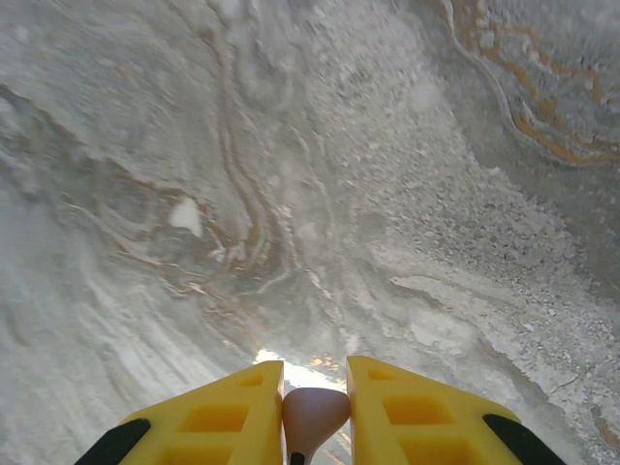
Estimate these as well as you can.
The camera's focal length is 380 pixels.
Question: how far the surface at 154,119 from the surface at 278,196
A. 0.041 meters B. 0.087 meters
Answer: B

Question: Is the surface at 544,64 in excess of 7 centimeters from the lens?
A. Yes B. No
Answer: A

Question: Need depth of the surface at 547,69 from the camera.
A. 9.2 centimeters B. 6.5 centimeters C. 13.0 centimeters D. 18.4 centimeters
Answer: C

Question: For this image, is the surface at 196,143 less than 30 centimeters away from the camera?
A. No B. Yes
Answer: B

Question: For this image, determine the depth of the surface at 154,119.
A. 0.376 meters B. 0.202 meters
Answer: B

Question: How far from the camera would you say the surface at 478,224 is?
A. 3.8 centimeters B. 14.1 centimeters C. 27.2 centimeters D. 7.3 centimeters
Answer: B

